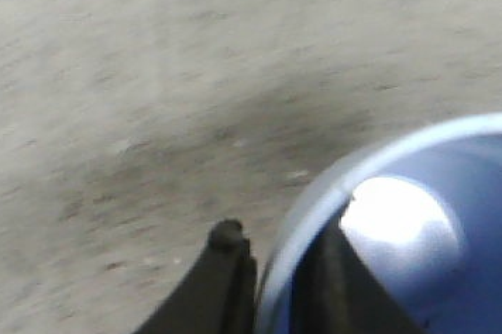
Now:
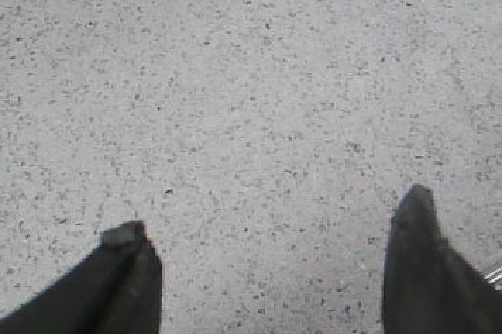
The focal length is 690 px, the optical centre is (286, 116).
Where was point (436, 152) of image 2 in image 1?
out of view
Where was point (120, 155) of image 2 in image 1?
out of view
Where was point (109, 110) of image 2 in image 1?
out of view
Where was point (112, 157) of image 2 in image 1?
out of view
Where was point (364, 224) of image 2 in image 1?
out of view
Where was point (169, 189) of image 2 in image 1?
out of view
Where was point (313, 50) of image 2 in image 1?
out of view
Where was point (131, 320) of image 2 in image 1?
on the gripper
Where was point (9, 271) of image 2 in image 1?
out of view
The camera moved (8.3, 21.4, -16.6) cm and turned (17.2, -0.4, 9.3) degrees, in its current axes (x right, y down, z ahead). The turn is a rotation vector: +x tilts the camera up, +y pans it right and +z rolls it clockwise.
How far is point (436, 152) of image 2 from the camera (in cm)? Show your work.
In image 1: out of view, so can't triangulate
Depth by eye ≈ 32.8 cm
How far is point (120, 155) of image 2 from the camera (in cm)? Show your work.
In image 1: out of view, so can't triangulate
Depth by eye ≈ 32.2 cm
